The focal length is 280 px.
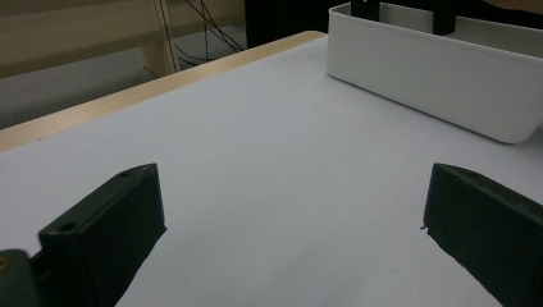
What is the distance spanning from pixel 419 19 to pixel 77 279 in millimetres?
466

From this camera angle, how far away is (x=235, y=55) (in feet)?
1.747

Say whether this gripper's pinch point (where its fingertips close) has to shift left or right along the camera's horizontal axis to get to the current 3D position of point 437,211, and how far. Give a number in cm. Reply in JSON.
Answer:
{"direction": "right", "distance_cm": 4.5}

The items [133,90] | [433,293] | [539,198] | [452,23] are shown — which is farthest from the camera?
[133,90]

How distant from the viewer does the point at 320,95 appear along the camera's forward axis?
39.5 centimetres

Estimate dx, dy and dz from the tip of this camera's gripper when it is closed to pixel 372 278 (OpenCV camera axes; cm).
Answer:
(6.1, 8.1, 8.1)

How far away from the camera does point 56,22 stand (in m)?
1.226

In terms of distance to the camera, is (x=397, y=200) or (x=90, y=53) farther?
(x=90, y=53)

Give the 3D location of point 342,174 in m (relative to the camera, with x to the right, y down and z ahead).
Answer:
(0.071, 0.021, 0.272)

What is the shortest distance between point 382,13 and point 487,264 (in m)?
0.428

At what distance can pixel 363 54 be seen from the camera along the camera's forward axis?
1.202 ft

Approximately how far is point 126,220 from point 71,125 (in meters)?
0.374

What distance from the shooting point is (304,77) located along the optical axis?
440 millimetres

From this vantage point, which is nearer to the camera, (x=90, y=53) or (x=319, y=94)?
(x=319, y=94)

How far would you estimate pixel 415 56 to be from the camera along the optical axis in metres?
0.322

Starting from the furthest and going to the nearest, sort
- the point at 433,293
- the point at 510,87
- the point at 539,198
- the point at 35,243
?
the point at 510,87, the point at 539,198, the point at 35,243, the point at 433,293

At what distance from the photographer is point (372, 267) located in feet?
0.652

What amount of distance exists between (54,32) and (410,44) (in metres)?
1.518

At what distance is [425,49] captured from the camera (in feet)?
1.018

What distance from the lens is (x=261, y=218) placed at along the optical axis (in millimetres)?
232

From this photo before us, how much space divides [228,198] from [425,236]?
0.165 meters

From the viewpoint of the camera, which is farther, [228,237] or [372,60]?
[372,60]

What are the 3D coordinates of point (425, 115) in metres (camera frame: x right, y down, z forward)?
(0.200, -0.048, 0.354)

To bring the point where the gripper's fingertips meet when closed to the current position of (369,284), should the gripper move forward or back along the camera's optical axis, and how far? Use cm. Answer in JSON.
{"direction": "forward", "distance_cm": 7.7}

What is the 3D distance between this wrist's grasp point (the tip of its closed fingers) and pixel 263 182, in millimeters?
154

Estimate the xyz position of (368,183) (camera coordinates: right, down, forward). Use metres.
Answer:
(0.093, 0.029, 0.263)

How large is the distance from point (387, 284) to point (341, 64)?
0.998 ft
